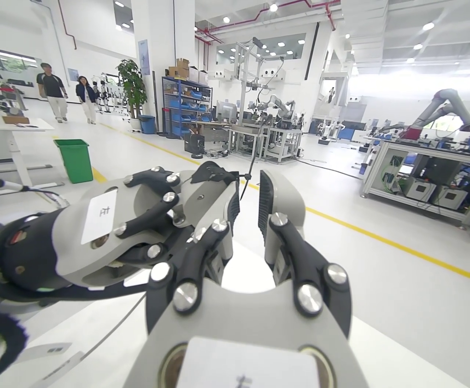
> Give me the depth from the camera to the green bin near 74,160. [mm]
Its depth is about 1842 mm.
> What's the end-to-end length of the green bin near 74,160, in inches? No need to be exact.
It's about 20 in long.
